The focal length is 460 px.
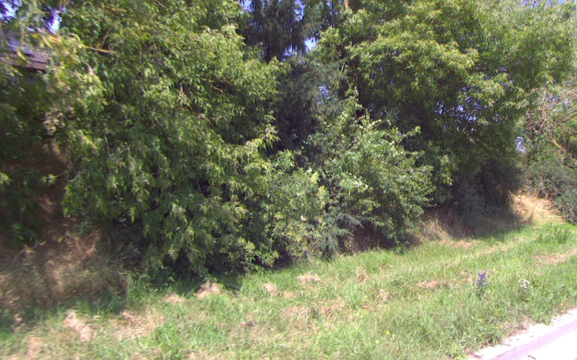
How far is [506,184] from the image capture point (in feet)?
48.8

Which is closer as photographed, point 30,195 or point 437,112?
point 30,195

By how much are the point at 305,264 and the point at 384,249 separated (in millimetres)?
2709

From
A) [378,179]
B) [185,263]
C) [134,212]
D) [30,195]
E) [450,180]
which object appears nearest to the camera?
[134,212]

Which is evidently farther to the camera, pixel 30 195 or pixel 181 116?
pixel 30 195

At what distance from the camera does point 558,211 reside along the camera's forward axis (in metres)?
17.2

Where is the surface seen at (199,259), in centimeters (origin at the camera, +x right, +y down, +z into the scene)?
(-133, 117, 710)

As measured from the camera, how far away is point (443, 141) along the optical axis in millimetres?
12817

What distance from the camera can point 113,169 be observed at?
5.63m

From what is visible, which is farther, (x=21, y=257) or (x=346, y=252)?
(x=346, y=252)

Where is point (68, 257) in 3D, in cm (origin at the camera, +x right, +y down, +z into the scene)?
(-313, 106, 683)

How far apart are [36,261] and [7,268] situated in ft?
1.43

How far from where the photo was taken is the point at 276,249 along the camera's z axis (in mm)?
7914

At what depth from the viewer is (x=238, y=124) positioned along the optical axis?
8.48m

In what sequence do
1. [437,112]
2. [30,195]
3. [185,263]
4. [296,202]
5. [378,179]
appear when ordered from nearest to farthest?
[185,263], [30,195], [296,202], [378,179], [437,112]

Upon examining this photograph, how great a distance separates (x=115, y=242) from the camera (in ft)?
22.8

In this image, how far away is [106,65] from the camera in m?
6.07

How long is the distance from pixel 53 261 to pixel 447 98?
10.2 metres

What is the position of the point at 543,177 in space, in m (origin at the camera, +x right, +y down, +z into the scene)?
(10.53, -0.11, 18.36)

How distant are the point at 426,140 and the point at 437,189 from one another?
1375 mm

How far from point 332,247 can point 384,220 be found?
165 centimetres

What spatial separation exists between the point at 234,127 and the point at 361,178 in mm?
3102

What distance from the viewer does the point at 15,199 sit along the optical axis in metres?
6.81
